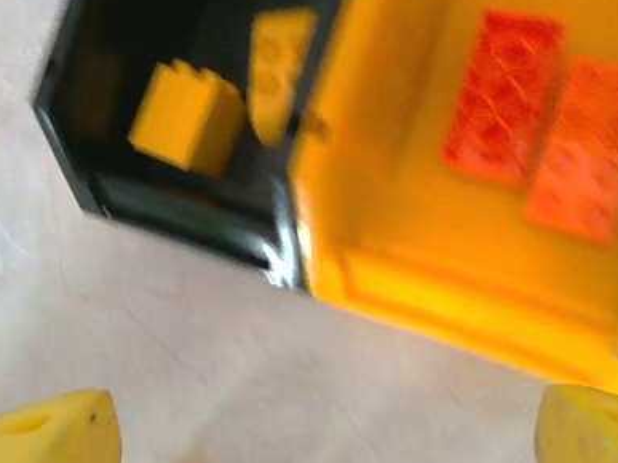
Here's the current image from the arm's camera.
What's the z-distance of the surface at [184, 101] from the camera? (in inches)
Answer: 10.7 inches
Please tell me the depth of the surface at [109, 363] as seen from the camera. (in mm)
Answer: 315 millimeters
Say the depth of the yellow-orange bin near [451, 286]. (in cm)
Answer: 21.2 centimeters
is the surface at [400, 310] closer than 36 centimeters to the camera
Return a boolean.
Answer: True
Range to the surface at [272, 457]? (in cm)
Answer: 28.0 centimeters
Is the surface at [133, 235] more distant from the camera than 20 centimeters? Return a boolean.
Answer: True
